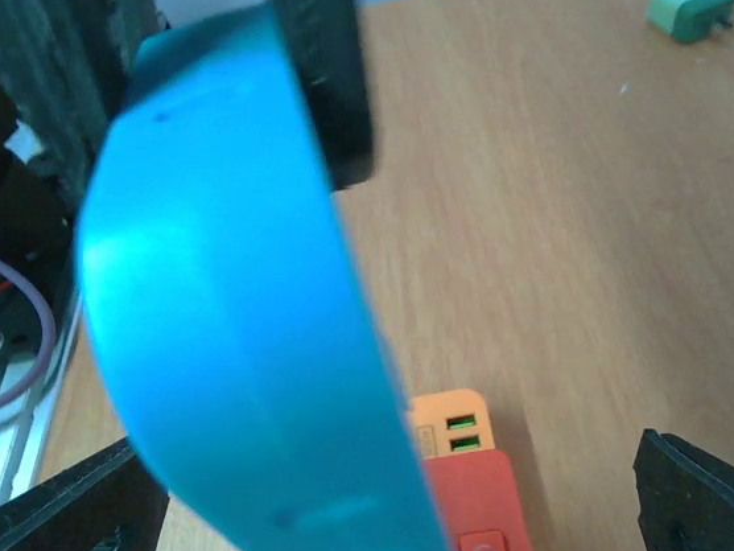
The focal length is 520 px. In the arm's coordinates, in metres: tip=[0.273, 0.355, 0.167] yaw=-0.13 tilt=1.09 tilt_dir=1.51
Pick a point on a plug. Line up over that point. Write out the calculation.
Plug: pixel (688, 5)
Where the gripper would land: (399, 463)
Gap right in the picture ≈ 0.194 m
Gap up in the picture ≈ 0.348 m
Picture right, in the arm's axes = (cos(yaw), sin(yaw)) = (cos(-0.13), sin(-0.13)) = (0.992, -0.130)
Picture up, in the arm's axes = (-sin(yaw), cos(yaw)) = (0.130, 0.992)
Move = gap right · picture right + gap up · picture up = 0.194 · (0.992, -0.130) + 0.348 · (0.130, 0.992) = (0.238, 0.320) m
Target = tip + move = (0.273, 0.355) + (0.238, 0.320) = (0.511, 0.675) m
Distance to move = √(0.238² + 0.320²) = 0.399 m
Lined up to begin with (within 0.02 m)? 0.399 ≥ 0.02, so no
